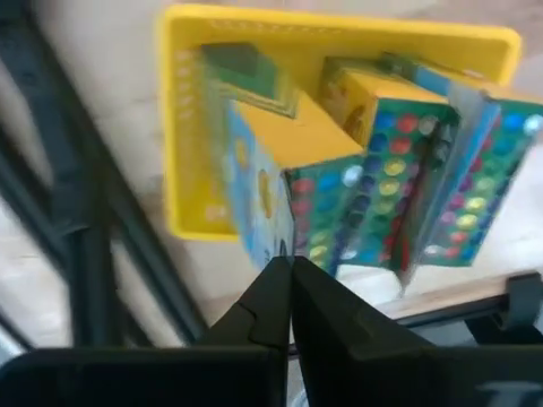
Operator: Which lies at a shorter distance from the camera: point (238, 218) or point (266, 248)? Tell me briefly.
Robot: Depth-wise, of point (238, 218) and point (266, 248), the nearer is point (266, 248).
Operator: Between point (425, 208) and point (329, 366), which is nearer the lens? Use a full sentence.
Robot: Of the two, point (329, 366) and point (425, 208), the one nearest the camera is point (329, 366).
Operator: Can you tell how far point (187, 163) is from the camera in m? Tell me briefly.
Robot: Point (187, 163) appears at a camera distance of 0.17 metres.
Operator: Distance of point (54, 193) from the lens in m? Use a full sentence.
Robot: The estimated depth of point (54, 193) from the camera is 0.19 metres.
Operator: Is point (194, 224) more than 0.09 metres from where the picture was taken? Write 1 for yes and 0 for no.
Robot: 1
